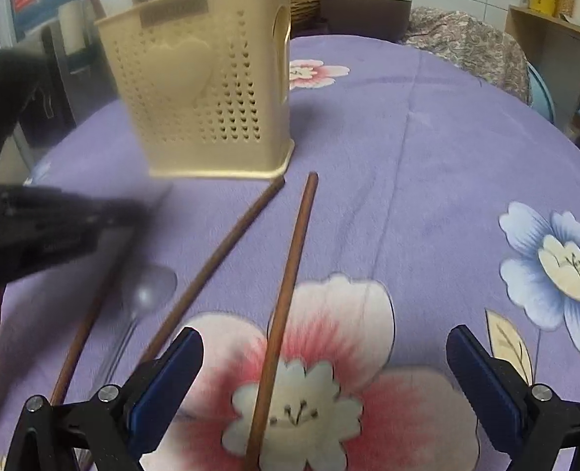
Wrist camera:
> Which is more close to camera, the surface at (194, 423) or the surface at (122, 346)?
the surface at (194, 423)
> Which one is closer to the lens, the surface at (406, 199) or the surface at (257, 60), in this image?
the surface at (257, 60)
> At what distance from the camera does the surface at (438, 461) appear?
roughly 9.7 cm
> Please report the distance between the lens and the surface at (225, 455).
roughly 11.1 cm
